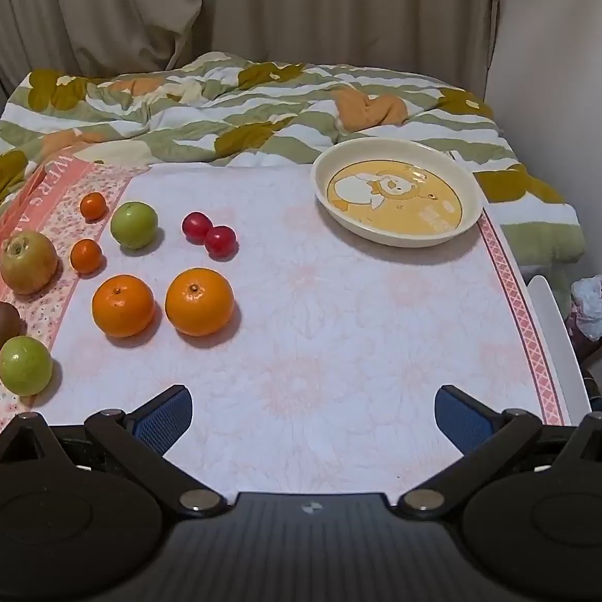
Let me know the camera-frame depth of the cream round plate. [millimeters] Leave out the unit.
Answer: 440
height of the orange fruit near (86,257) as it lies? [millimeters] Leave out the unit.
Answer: 31
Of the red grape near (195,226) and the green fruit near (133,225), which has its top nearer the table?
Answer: red grape
